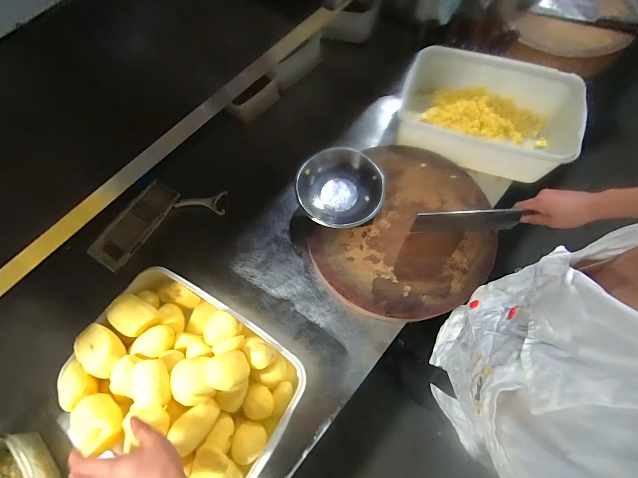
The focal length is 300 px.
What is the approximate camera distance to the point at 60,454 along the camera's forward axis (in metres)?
0.652

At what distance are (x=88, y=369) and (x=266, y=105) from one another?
34.54 inches

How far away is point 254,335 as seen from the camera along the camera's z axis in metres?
0.595

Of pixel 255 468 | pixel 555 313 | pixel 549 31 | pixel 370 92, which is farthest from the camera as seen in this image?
pixel 370 92

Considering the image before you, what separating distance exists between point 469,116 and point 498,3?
483mm

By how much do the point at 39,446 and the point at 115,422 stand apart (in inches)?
11.24

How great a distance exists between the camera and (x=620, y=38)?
87.4 centimetres

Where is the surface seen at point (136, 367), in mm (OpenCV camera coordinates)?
(-329, 232, 536)

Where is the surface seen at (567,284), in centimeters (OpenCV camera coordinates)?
(19.6, 3.6, 23.5)

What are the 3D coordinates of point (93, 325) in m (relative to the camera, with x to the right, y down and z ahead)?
(-0.446, 0.171, 0.588)

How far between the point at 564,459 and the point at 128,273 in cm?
92.1

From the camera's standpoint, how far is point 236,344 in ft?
1.833

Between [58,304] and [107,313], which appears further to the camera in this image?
[58,304]

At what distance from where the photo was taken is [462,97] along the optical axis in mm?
882

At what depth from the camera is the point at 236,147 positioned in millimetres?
1015

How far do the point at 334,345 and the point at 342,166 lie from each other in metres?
0.429

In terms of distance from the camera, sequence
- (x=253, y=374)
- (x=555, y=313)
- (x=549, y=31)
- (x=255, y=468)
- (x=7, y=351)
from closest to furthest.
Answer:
(x=555, y=313) → (x=255, y=468) → (x=253, y=374) → (x=7, y=351) → (x=549, y=31)

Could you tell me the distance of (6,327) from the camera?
75.4cm

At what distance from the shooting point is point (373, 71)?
1.148 m

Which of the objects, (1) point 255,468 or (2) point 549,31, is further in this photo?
(2) point 549,31

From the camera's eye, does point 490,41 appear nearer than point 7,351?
No

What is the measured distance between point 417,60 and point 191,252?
851 mm

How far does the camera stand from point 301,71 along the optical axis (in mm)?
1043
